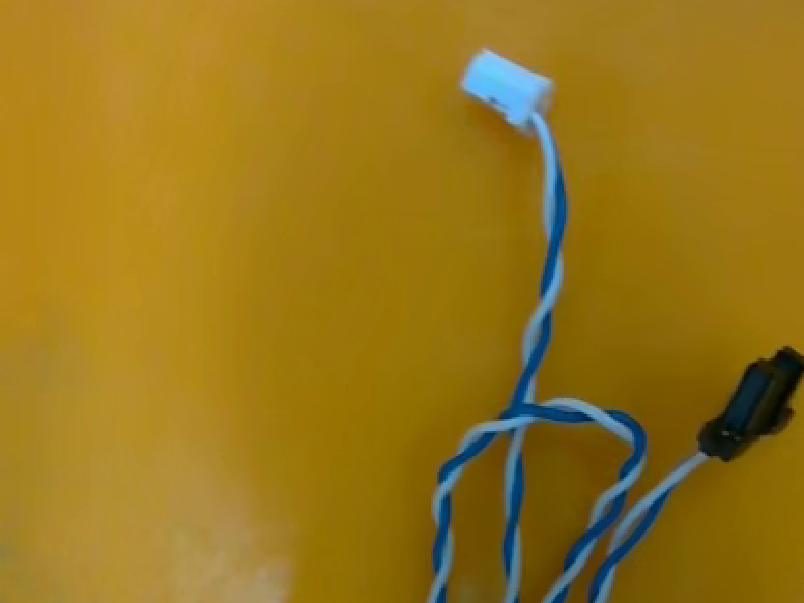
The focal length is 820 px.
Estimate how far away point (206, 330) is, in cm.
9.9
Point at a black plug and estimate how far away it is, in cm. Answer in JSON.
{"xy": [765, 396], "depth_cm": 8.6}
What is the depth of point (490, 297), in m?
0.095
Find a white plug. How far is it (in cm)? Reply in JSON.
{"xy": [517, 92], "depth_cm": 8.4}
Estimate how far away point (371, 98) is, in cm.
9.0
